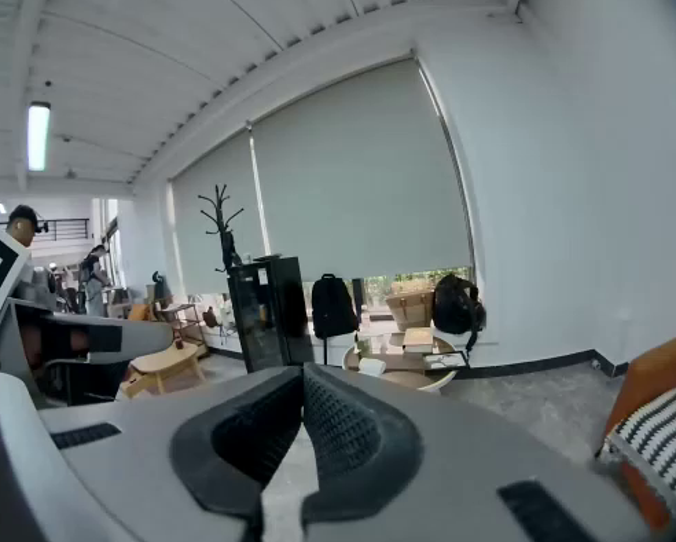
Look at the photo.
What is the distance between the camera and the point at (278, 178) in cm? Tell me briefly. It's roughly 198 centimetres from the lens.
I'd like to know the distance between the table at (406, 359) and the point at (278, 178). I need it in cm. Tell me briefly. Around 196 centimetres.
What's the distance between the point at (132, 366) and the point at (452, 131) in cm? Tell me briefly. Close to 313 centimetres.
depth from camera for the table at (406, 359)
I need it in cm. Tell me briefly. Estimated at 108 centimetres.
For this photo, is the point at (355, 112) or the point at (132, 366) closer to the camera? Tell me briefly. The point at (132, 366) sits closer.
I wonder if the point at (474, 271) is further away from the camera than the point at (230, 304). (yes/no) No
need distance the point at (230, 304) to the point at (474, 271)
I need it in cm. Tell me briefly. Somewhere around 240 centimetres.
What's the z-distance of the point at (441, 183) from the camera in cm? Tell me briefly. Looks like 152 centimetres.
